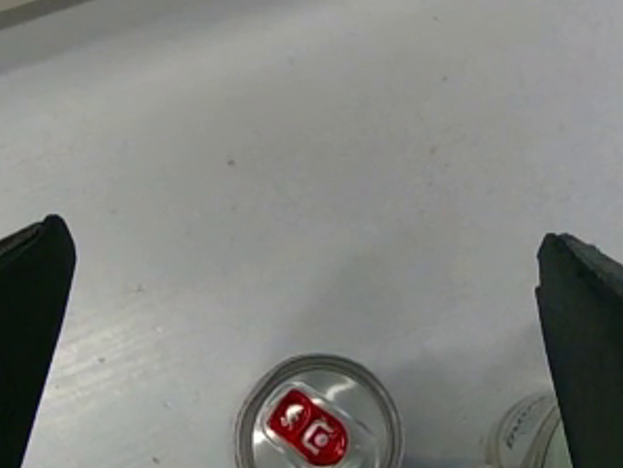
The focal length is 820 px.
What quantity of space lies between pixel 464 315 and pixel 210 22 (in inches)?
7.82

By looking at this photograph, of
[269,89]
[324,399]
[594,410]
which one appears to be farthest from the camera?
[269,89]

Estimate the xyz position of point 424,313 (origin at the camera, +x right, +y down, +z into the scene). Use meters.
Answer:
(0.055, 0.038, 0.403)

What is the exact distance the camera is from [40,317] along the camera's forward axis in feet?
0.46

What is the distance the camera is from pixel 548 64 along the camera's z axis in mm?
442

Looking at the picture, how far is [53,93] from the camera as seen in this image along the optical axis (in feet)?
1.34

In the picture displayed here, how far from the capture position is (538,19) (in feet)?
1.47

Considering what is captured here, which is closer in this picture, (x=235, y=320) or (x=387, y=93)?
(x=235, y=320)

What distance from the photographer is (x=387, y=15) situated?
43.7cm

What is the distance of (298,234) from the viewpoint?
40.5 centimetres

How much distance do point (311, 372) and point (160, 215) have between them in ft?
0.54

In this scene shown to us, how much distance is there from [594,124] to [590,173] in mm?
28

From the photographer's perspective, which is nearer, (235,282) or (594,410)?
(594,410)

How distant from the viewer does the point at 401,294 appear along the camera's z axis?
404mm

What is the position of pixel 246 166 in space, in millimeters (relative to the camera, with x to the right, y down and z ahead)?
(-32, -34, 410)

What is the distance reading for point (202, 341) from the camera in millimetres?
389

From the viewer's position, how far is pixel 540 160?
0.43m

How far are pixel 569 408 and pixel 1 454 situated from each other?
87 mm

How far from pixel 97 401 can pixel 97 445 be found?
1.9 centimetres

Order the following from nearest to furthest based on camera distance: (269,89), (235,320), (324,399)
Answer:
1. (324,399)
2. (235,320)
3. (269,89)

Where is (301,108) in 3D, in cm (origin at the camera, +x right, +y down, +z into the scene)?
(-0.5, -6.5, 42.0)

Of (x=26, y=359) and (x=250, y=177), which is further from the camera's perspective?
(x=250, y=177)

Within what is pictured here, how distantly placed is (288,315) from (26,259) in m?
0.27
